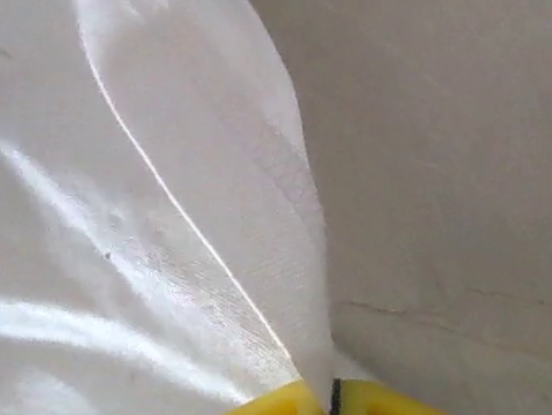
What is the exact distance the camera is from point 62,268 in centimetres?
16.5

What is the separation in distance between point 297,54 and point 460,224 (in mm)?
50

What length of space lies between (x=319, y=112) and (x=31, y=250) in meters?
0.085

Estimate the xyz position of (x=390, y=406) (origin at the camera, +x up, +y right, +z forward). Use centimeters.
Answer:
(-2.5, 1.5, 8.2)

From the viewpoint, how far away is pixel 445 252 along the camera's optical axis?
0.127 m

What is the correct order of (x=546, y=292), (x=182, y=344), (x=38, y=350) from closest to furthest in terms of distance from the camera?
1. (x=546, y=292)
2. (x=182, y=344)
3. (x=38, y=350)

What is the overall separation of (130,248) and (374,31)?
76 mm

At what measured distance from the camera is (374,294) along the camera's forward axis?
135mm

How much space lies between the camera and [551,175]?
0.116 metres

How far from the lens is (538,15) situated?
113mm

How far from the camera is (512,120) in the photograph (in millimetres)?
117

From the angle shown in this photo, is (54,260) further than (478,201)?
Yes

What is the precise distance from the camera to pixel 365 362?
0.453ft

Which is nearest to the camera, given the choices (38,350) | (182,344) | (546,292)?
(546,292)

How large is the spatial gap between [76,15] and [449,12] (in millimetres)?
89

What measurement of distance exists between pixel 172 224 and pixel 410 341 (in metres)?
0.059

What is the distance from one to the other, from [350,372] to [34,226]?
0.088m

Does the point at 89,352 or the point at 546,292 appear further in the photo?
the point at 89,352

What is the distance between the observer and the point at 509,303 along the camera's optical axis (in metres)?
0.122

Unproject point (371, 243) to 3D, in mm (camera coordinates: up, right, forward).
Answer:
(-8, 20, 134)

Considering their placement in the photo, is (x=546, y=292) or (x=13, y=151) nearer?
(x=546, y=292)

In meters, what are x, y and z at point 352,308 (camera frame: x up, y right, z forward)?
(-0.022, 0.017, 0.138)

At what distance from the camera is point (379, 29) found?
0.127 metres
